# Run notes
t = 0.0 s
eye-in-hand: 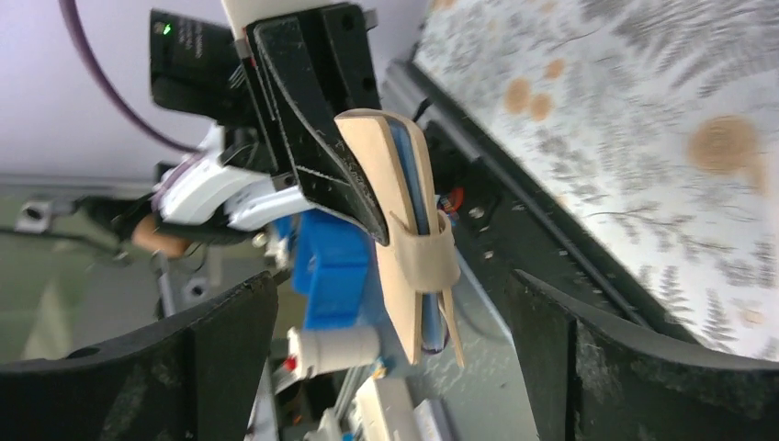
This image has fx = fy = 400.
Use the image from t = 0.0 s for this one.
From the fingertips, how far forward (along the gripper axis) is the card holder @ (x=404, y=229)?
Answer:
10 mm
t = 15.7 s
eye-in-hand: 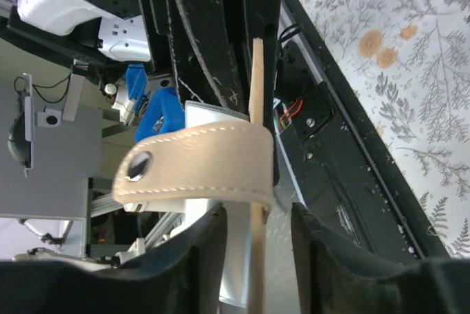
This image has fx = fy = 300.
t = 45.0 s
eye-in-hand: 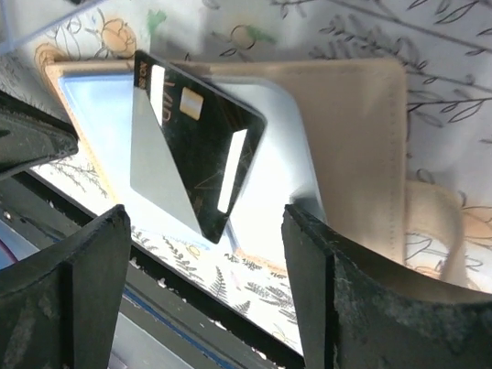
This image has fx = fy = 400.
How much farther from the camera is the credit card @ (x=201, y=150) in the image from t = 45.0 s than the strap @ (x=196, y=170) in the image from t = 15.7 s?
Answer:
35 mm
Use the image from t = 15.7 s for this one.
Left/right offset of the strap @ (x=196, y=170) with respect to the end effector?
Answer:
left by 25 mm
